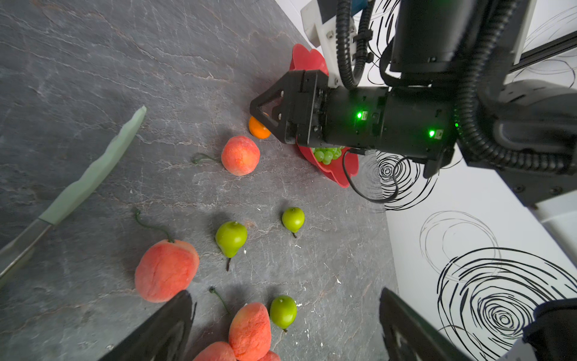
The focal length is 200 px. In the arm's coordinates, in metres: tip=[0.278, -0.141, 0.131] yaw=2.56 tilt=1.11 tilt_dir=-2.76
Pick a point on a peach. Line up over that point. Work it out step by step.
Peach: at (249, 332)
Going straight down, the gripper lands at: (170, 285)
Error right in the image ≈ 0.058 m
Error up in the image ≈ -0.037 m
Image right, in the arm's axes = (cos(yaw), sin(yaw)) = (cos(2.56), sin(2.56)) = (-0.836, 0.549)
Image up, in the arm's axes = (-sin(yaw), cos(yaw)) = (-0.549, -0.836)
Move = error right * image right + error up * image up = 0.058 * (-0.836, 0.549) + (-0.037) * (-0.549, -0.836) = (-0.028, 0.063) m
New position = tip + move = (0.278, -0.141) + (-0.028, 0.063) = (0.250, -0.078) m
Length of the move = sqrt((-0.028)^2 + 0.063^2) = 0.069 m
Lined up to begin with (within 0.02 m)? 0.069 >= 0.02, so no
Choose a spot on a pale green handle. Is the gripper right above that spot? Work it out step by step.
Pale green handle: at (77, 192)
Going straight down, the gripper lands at: (170, 285)
Error right in the image ≈ -0.074 m
Error up in the image ≈ 0.052 m
Image right, in the arm's axes = (cos(yaw), sin(yaw)) = (cos(2.56), sin(2.56)) = (-0.836, 0.549)
Image up, in the arm's axes = (-sin(yaw), cos(yaw)) = (-0.549, -0.836)
Move = error right * image right + error up * image up = -0.074 * (-0.836, 0.549) + 0.052 * (-0.549, -0.836) = (0.033, -0.084) m
New position = tip + move = (0.278, -0.141) + (0.033, -0.084) = (0.311, -0.225) m
Length of the move = sqrt(0.033^2 + (-0.084)^2) = 0.090 m
Lined up (within 0.02 m)? 0.090 >= 0.02, so no
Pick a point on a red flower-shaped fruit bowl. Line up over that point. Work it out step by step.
Red flower-shaped fruit bowl: at (307, 60)
Going straight down, the gripper lands at: (170, 285)
Error right in the image ≈ 0.158 m
Error up in the image ≈ 0.347 m
Image right, in the arm's axes = (cos(yaw), sin(yaw)) = (cos(2.56), sin(2.56)) = (-0.836, 0.549)
Image up, in the arm's axes = (-sin(yaw), cos(yaw)) = (-0.549, -0.836)
Move = error right * image right + error up * image up = 0.158 * (-0.836, 0.549) + 0.347 * (-0.549, -0.836) = (-0.323, -0.203) m
New position = tip + move = (0.278, -0.141) + (-0.323, -0.203) = (-0.045, -0.344) m
Length of the move = sqrt((-0.323)^2 + (-0.203)^2) = 0.381 m
Lined up to begin with (within 0.02 m)? 0.381 >= 0.02, so no
